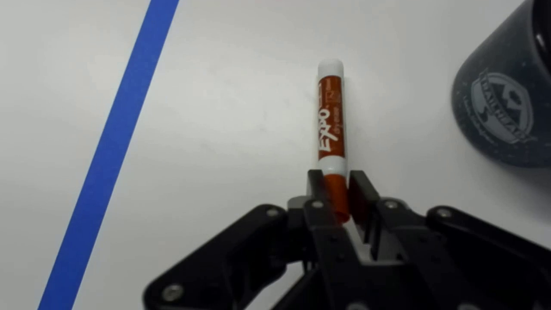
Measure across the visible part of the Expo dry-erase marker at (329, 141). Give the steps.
Physical size ≈ 1.6 cm
Opposite edges: (318, 142), (345, 141)
Apparent size = √((345 - 318)² + (142 - 141)²) = 27 px
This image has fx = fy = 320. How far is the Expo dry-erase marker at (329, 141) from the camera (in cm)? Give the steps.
Distance from the camera = focal length × physical size / apparent size = 320 × 1.6 / 27 = 19.0 cm
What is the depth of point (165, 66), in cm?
25.3
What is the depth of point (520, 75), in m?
0.16
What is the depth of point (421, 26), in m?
0.24
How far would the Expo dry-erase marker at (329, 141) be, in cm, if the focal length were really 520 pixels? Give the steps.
Distance from the camera = focal length × physical size / apparent size = 520 × 1.6 / 27 = 30.8 cm
